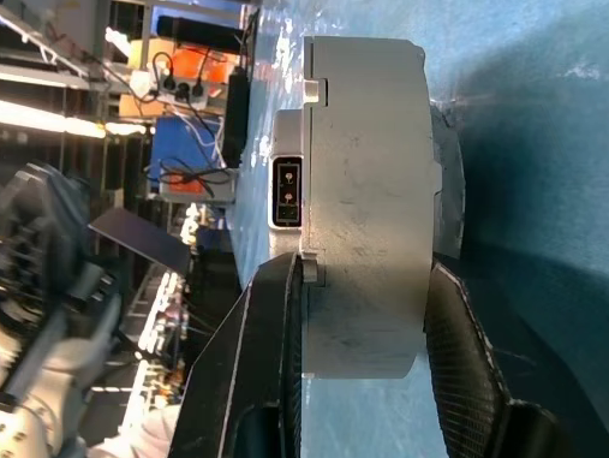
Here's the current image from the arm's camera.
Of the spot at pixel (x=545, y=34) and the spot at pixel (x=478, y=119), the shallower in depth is the spot at pixel (x=545, y=34).
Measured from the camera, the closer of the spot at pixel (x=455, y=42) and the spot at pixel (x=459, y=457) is the spot at pixel (x=459, y=457).
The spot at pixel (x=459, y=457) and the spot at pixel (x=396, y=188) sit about 4.6 cm from each other.
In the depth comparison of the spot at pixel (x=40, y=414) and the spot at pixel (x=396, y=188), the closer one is the spot at pixel (x=396, y=188).
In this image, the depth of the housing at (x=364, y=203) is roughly 9.0 cm.
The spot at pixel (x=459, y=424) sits 7.3 cm from the camera.
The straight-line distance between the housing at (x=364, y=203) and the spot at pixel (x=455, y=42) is 8.1 cm.
